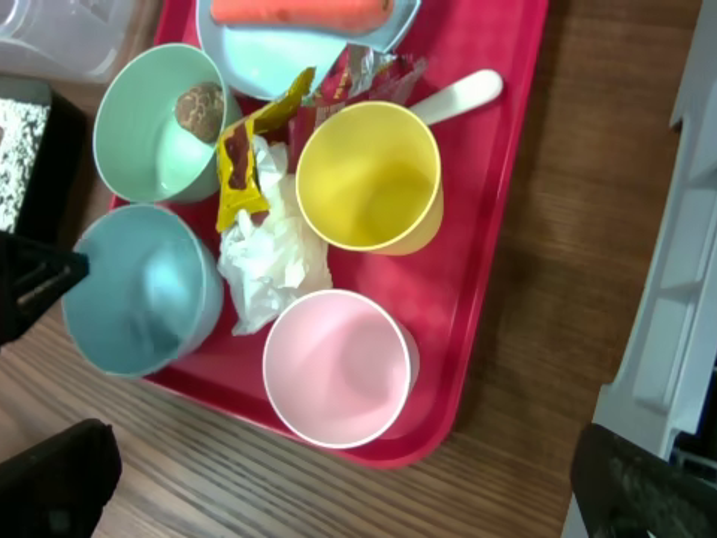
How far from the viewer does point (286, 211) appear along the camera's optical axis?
0.284 meters

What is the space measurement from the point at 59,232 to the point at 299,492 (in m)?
0.309

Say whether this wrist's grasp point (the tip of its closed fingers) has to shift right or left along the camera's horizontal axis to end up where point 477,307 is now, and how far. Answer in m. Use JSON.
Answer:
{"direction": "right", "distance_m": 0.073}

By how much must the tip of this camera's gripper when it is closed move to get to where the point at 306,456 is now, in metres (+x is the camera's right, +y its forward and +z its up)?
(-0.031, 0.230, -0.092)

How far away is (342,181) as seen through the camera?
0.286 meters

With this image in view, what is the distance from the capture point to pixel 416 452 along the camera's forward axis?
28.7 cm

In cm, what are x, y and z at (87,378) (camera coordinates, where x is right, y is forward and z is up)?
(-22.5, 39.1, -9.1)

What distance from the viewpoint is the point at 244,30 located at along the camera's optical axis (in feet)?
1.244

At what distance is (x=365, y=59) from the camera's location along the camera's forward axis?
0.275 metres

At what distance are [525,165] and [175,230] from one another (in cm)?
23.7

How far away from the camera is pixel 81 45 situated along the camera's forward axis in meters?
0.386

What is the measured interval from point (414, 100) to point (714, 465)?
0.265 meters

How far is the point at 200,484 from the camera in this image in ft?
1.138

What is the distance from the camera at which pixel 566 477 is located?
0.906ft

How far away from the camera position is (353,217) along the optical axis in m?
0.304

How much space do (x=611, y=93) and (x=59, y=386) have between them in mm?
468

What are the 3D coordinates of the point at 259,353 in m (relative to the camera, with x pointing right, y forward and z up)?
(-0.071, 0.342, -0.060)

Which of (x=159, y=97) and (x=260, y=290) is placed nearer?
(x=260, y=290)

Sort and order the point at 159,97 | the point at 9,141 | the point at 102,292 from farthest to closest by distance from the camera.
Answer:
the point at 9,141
the point at 159,97
the point at 102,292

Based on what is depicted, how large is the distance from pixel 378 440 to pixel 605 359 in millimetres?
142

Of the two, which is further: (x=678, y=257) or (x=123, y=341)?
(x=123, y=341)

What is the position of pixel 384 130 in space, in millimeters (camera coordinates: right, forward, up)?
(14, 261, 74)

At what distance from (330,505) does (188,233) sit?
0.204 metres

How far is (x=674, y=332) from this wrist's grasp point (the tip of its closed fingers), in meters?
0.174

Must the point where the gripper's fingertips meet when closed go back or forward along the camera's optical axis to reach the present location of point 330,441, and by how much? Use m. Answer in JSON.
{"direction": "forward", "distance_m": 0.132}

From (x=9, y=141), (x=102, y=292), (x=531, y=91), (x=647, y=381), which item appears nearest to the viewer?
(x=647, y=381)

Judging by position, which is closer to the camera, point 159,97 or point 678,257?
point 678,257
